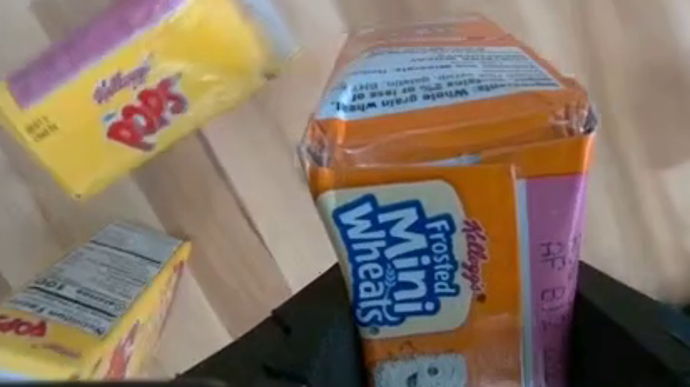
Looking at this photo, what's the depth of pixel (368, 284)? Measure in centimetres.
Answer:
7.7 centimetres
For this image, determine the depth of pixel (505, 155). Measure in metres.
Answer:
0.067 metres
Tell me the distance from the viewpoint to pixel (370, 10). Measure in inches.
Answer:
10.6 inches
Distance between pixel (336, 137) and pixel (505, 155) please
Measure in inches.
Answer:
0.9 inches
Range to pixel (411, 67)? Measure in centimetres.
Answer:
8.4 centimetres
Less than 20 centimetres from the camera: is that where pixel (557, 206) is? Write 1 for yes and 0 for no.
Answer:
1
